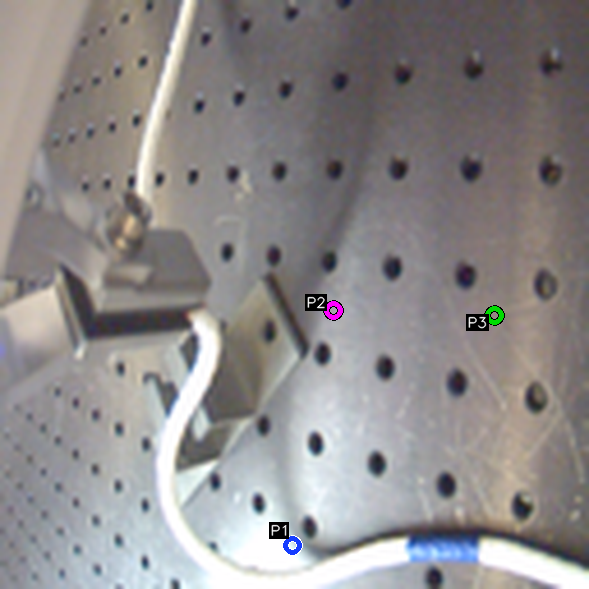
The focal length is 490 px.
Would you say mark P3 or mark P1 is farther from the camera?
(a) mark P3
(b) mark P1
b
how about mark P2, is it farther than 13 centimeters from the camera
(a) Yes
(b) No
a
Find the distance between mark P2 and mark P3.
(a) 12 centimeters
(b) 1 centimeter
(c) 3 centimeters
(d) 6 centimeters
d
